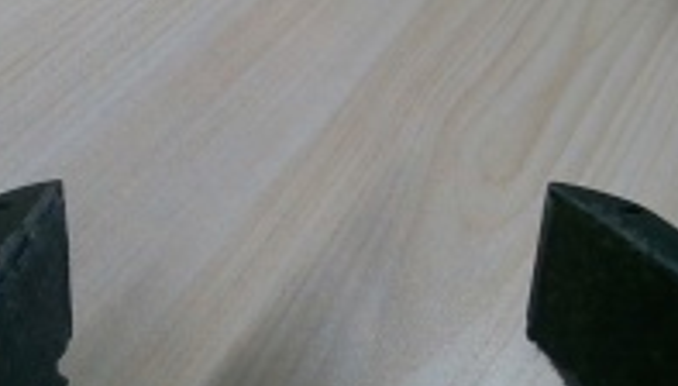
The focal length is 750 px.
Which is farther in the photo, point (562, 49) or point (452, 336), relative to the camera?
point (562, 49)

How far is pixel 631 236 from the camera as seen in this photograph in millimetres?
86

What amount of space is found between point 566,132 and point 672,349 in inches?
4.26

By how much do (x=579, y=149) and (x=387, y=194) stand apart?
2.12 inches

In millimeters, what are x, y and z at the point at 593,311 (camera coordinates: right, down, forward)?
(29, 14, 91)

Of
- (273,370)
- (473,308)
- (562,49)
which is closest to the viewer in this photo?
(273,370)

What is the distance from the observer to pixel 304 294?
0.13m

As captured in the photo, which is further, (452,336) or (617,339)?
(452,336)

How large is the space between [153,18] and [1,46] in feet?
0.10

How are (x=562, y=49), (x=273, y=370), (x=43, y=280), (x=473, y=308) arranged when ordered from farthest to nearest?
(x=562, y=49)
(x=473, y=308)
(x=273, y=370)
(x=43, y=280)

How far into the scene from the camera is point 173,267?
0.413 ft

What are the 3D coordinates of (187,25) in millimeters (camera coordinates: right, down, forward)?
(-32, -35, 153)

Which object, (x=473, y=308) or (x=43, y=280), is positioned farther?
(x=473, y=308)

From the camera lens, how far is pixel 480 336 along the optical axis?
0.14 meters

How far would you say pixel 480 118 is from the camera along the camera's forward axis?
0.17m

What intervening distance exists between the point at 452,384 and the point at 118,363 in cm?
5.9

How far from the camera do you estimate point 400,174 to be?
15.6 centimetres

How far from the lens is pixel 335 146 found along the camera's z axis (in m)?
0.15

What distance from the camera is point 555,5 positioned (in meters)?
0.20

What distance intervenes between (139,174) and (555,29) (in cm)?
11.9

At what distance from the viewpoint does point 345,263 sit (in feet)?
0.46

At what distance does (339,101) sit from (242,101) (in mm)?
21

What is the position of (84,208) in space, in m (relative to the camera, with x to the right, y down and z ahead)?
(-0.044, 0.003, 0.124)
